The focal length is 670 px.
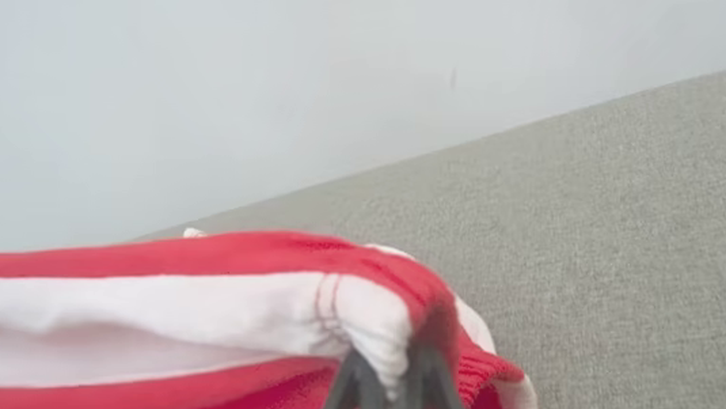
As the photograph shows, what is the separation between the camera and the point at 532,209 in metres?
0.310

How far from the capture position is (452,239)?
0.315m

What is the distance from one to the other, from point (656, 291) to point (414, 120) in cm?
43.4

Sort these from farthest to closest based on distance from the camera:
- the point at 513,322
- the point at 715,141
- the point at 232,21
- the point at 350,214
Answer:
the point at 232,21, the point at 350,214, the point at 715,141, the point at 513,322

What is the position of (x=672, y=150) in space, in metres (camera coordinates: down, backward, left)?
(-0.026, -0.314, -0.146)

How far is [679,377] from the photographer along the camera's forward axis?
0.189 m

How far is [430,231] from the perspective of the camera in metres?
0.332

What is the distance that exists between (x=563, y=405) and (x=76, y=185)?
694mm

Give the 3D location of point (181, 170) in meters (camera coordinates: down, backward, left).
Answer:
(-0.032, -0.733, 0.188)

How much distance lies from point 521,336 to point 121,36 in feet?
1.882

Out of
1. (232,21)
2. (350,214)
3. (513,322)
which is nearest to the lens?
(513,322)

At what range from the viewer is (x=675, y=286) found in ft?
0.734

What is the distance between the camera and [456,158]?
42.2 cm

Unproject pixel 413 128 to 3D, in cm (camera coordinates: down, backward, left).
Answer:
(-6.8, -64.6, -4.8)

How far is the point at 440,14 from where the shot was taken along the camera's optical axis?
0.601m

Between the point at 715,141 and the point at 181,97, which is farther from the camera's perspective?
the point at 181,97

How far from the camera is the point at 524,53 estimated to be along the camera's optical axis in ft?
1.944

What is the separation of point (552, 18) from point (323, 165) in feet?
0.817

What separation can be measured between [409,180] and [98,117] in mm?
441

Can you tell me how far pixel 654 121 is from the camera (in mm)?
358

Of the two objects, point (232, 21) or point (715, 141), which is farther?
point (232, 21)

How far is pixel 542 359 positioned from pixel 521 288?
4.3 centimetres
